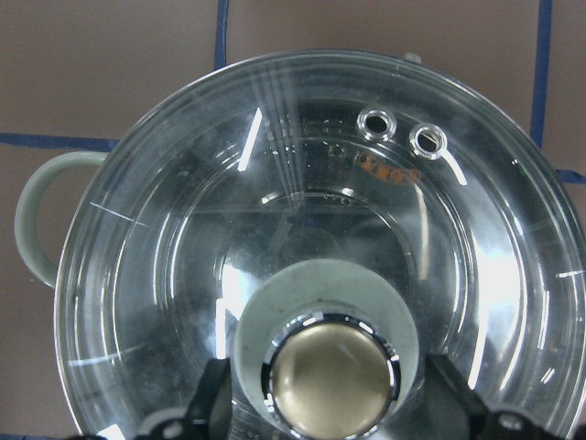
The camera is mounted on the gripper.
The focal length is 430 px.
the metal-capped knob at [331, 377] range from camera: 5.2 inches
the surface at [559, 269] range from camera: 7.4 inches
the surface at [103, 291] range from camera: 7.9 inches
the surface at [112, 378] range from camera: 7.9 inches
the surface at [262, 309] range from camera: 6.1 inches
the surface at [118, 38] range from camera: 12.7 inches
